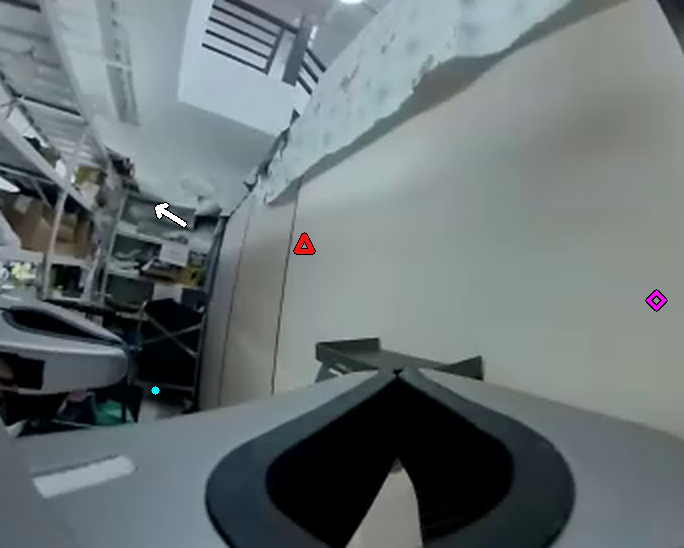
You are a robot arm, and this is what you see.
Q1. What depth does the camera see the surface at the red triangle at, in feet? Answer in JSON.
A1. {"result_ft": 2.5}

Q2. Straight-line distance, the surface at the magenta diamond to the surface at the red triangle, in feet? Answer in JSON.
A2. {"result_ft": 2.3}

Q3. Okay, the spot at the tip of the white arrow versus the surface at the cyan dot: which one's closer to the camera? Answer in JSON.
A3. {"result": "surface at the cyan dot"}

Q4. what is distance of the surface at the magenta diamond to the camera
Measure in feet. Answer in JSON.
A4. {"result_ft": 0.5}

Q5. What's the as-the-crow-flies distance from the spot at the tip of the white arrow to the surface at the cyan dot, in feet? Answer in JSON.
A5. {"result_ft": 6.7}

